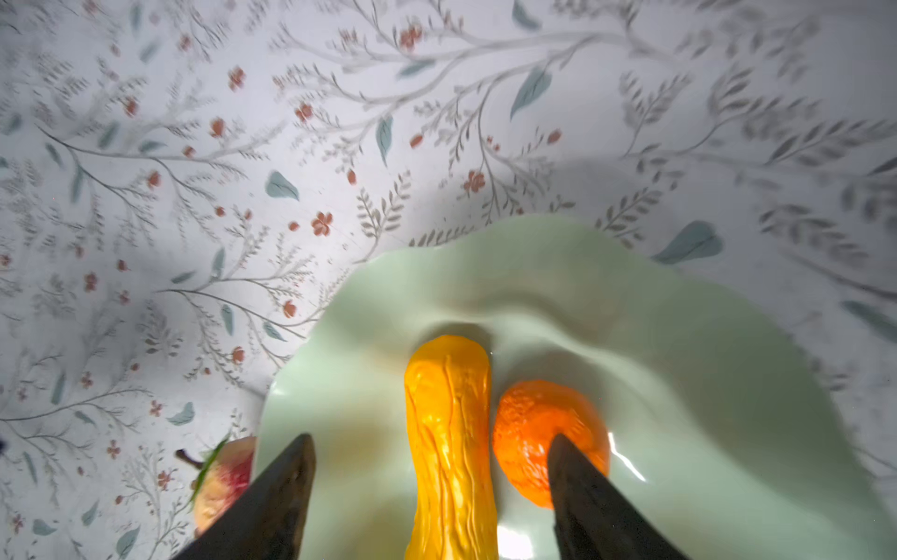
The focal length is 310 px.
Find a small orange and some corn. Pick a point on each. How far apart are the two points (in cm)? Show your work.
Small orange: at (538, 437), depth: about 13.3 cm
Corn: at (449, 437), depth: about 13.8 cm
Gap in the image plane: about 3.7 cm
Depth gap = 13.8 - 13.3 = 0.5 cm
Straight-line distance = sqrt(gap in the image plane^2 + depth gap^2) = sqrt(3.7^2 + 0.5^2) = 3.7 cm
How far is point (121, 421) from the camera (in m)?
0.256
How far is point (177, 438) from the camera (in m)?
0.239
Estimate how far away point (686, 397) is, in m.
0.125
